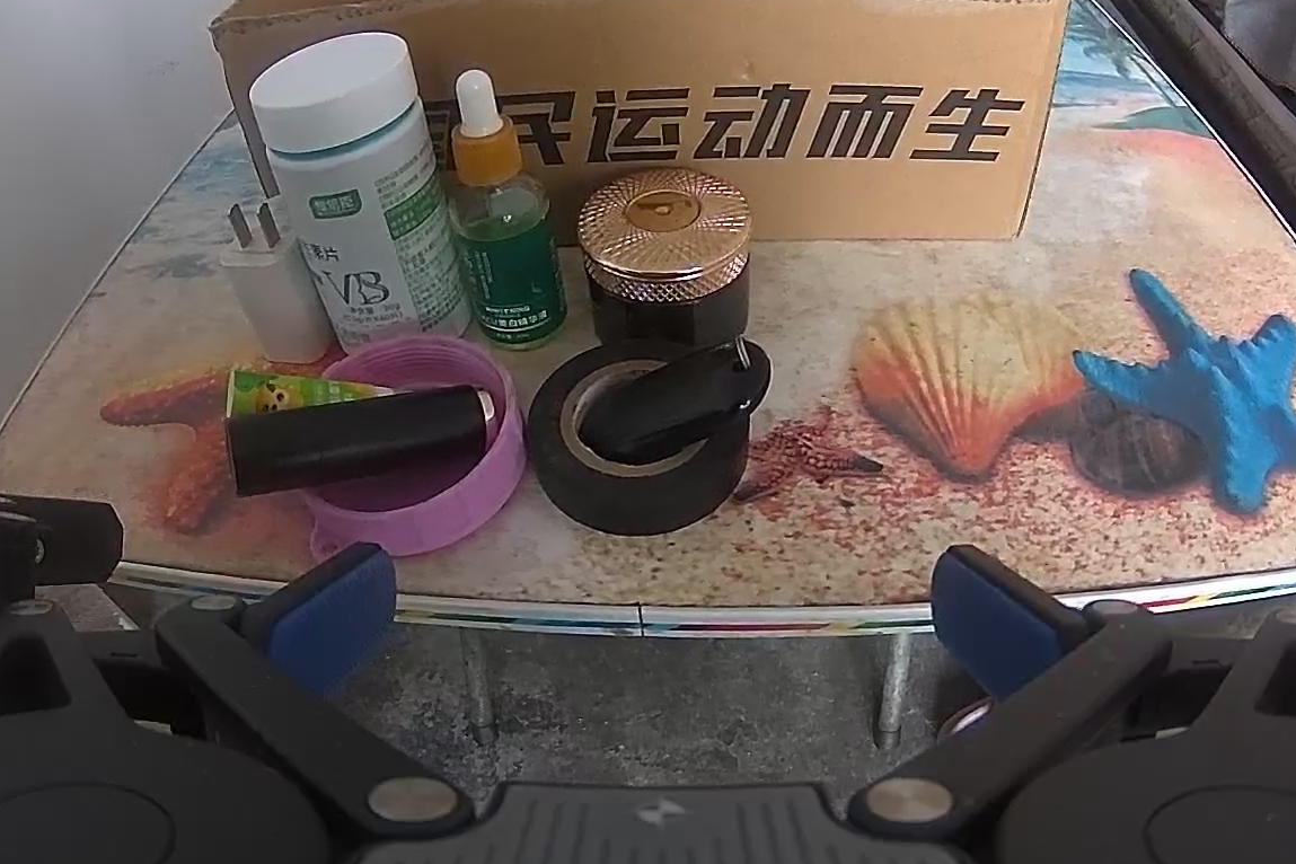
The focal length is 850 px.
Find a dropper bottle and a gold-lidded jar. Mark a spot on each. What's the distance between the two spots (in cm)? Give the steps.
Dropper bottle: pixel (494, 203), depth ≈ 25.2 cm
Gold-lidded jar: pixel (663, 238), depth ≈ 25.8 cm
Gap in the image plane ≈ 5.3 cm
Depth gap = 25.8 - 25.2 = 0.6 cm
Total distance = √(gap in the image plane² + depth gap²) = √(5.3² + 0.6²) = 5.3 cm
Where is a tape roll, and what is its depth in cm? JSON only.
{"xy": [658, 499], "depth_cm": 22.6}
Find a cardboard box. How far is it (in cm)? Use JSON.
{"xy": [832, 29], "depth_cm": 25.5}
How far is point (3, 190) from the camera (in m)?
0.734
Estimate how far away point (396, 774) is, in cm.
5.9
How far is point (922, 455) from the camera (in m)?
0.245
